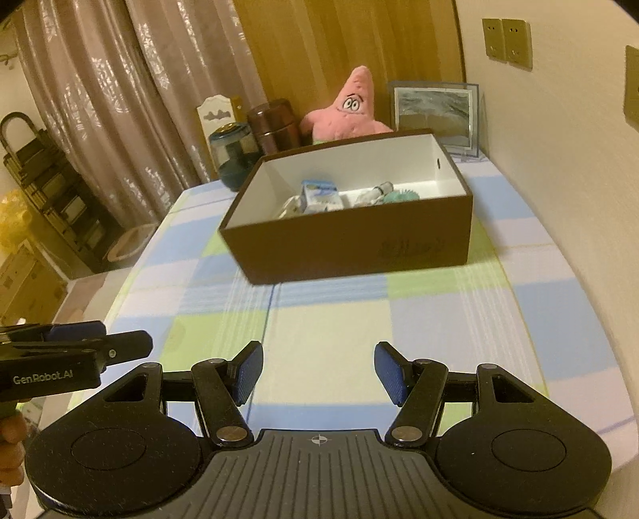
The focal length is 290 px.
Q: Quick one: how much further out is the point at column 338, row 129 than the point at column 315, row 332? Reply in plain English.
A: Depth difference is 197 millimetres.
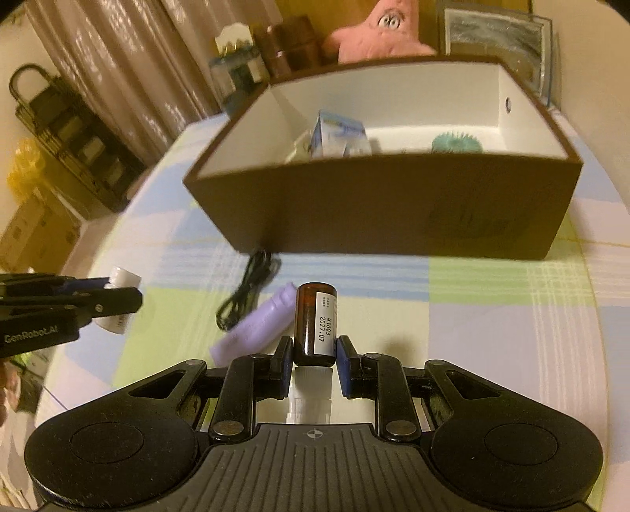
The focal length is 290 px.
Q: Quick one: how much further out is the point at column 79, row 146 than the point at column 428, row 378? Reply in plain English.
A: Depth difference is 1416 millimetres.
